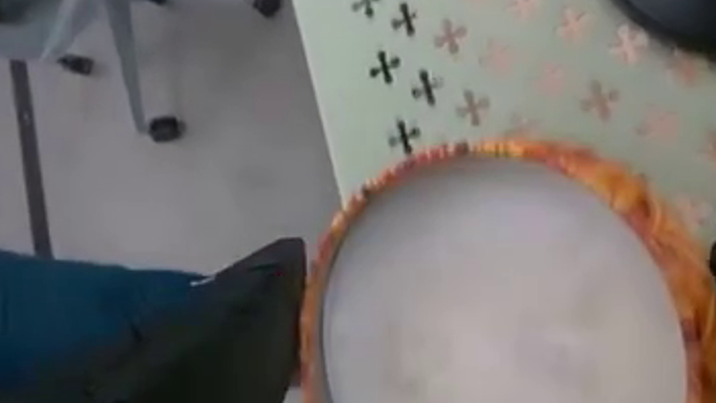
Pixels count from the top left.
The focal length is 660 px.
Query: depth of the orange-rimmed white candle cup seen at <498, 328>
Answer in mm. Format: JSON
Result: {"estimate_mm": 81}
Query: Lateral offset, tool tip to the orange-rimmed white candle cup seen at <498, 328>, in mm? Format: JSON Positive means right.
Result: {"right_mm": -5}
